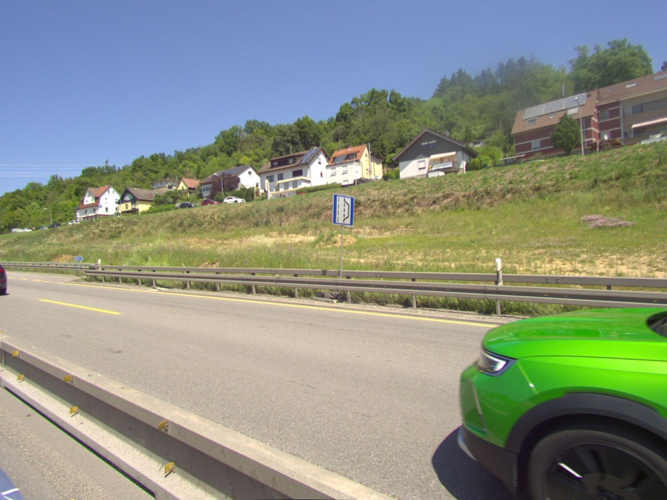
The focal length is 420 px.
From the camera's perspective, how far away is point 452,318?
8.96m

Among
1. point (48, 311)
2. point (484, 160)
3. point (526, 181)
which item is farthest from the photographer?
point (484, 160)

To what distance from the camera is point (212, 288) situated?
1564 centimetres

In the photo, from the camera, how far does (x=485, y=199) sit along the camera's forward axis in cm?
4039

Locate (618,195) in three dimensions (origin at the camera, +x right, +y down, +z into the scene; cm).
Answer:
(1900, -358, 2910)

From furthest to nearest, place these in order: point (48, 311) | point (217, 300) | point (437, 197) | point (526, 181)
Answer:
1. point (437, 197)
2. point (526, 181)
3. point (217, 300)
4. point (48, 311)

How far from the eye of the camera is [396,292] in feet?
34.2

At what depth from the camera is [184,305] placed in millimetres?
12076

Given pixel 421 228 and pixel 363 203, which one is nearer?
pixel 421 228

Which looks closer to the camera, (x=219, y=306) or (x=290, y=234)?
(x=219, y=306)

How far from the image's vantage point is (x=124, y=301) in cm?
1341

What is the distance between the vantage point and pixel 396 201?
46.8m

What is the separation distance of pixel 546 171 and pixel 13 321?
41080 mm

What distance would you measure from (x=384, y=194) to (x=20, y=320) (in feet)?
142

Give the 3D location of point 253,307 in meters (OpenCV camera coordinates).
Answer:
(-2.22, 1.55, 11.34)

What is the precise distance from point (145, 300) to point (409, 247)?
16478mm

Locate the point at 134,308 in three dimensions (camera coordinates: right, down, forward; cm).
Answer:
(-570, 163, 1158)

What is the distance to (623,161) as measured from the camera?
34.7 m

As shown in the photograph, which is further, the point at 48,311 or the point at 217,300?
the point at 217,300

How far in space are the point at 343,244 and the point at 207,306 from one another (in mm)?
19732

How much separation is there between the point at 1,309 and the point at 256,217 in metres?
46.0

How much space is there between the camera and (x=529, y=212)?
108 feet

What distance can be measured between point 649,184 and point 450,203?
1620 centimetres
